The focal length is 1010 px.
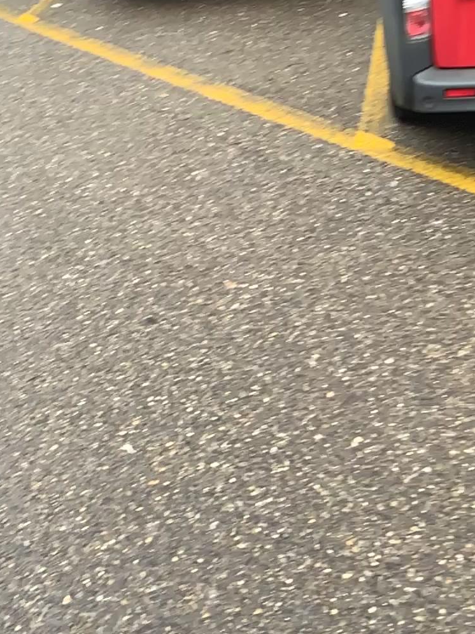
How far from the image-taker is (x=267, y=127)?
4219 millimetres

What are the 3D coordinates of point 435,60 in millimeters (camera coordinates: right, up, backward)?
(647, 841, -3349)

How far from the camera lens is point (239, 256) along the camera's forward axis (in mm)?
3257

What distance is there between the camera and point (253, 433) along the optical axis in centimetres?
246

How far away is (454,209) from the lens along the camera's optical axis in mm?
3406

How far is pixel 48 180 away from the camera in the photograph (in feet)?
13.0

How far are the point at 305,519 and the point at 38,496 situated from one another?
620mm

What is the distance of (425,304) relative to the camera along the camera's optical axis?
114 inches

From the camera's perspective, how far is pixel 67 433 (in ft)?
8.28

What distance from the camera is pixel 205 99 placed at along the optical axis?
459 cm

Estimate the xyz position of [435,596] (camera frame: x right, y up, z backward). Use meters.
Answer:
(0.38, -0.53, -1.98)

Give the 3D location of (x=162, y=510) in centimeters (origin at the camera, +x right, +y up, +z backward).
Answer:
(-17, -43, -226)

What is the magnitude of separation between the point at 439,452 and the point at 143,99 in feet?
9.32

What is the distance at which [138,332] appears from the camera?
2905mm
